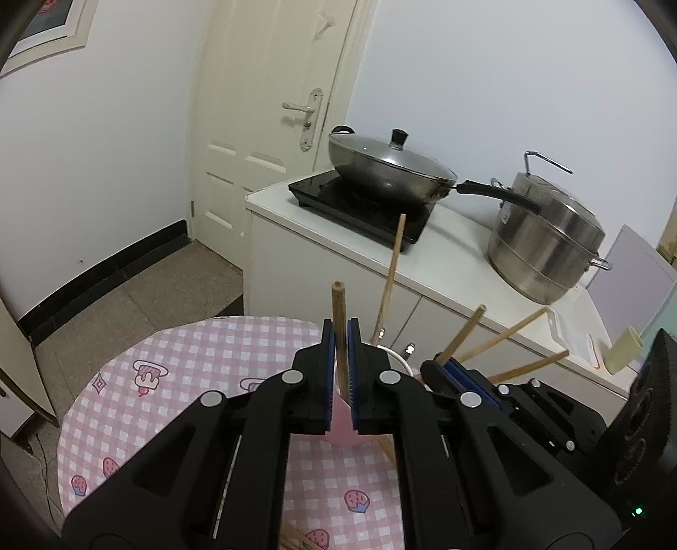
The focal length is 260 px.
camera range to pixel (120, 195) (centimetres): 100.6
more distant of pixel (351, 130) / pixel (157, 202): pixel (157, 202)
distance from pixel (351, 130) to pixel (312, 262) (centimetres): 44.3
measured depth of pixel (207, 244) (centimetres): 153.3
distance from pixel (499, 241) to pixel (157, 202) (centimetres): 167.7
